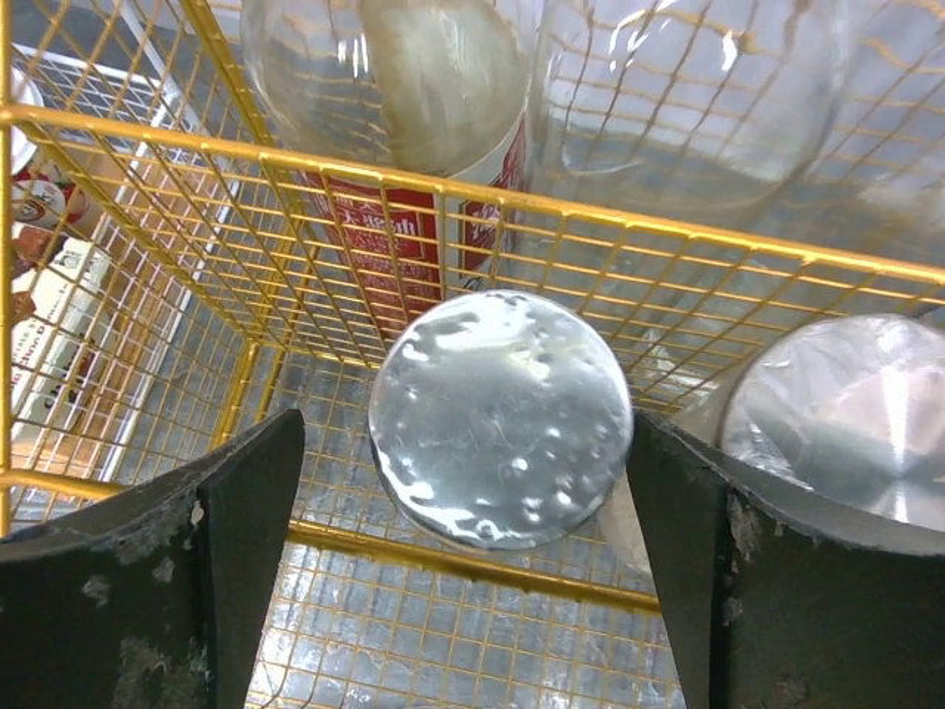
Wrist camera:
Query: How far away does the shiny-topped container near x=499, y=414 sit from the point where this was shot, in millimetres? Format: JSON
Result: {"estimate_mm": 121}
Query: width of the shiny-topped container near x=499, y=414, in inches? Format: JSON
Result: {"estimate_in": 2.2}
